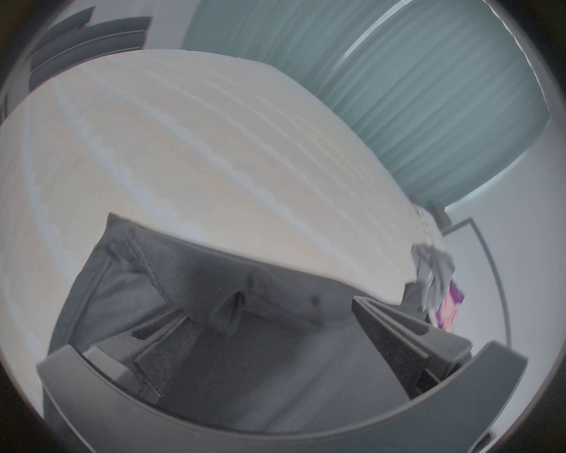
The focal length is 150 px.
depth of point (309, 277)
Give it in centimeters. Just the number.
13.9
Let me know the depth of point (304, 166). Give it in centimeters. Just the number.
22.4
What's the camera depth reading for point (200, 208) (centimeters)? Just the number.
11.0
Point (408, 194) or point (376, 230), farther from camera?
point (408, 194)
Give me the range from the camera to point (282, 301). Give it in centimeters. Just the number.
10.7
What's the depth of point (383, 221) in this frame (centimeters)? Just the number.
33.6
